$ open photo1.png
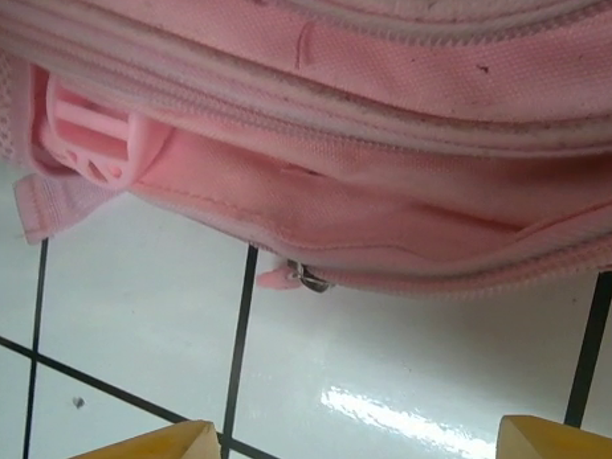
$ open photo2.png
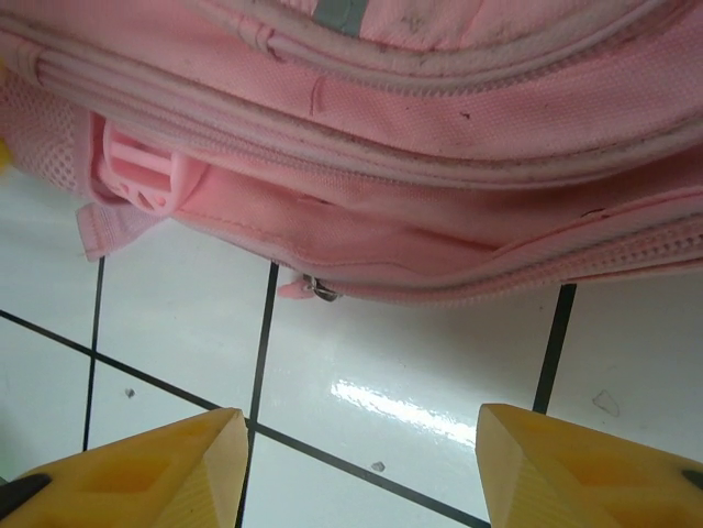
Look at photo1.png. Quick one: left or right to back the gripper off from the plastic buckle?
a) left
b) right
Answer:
b)
